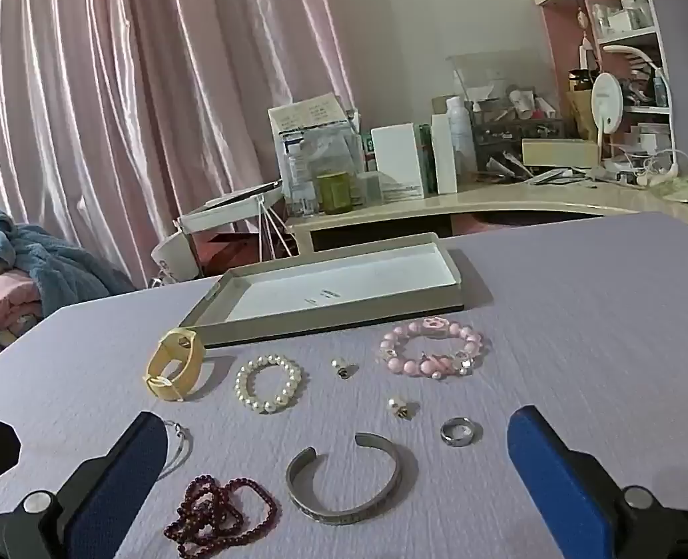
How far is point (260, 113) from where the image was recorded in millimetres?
1220

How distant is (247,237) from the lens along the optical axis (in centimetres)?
111.8

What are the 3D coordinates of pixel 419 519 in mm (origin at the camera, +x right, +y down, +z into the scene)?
(39, 122, 183)

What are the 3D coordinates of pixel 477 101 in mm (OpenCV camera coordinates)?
(387, -519, 1074)

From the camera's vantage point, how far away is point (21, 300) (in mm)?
901

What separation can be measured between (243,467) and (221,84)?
1.19 m

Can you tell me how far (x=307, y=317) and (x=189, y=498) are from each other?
21.4 centimetres

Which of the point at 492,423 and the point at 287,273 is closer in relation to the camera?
the point at 492,423

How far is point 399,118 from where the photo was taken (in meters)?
1.24

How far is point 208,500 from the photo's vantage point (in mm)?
215

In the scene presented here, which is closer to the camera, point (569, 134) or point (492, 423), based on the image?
point (492, 423)

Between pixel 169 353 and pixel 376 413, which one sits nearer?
pixel 376 413

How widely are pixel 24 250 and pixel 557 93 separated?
5.804 ft

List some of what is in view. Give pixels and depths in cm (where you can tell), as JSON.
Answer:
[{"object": "silver ring", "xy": [457, 432]}, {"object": "silver cuff", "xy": [353, 486], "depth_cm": 21.4}]

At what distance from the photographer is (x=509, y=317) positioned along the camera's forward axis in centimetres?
35.2

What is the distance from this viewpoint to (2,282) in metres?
0.88

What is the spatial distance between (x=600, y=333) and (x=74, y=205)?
5.295 ft

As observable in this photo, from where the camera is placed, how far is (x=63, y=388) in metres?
0.39
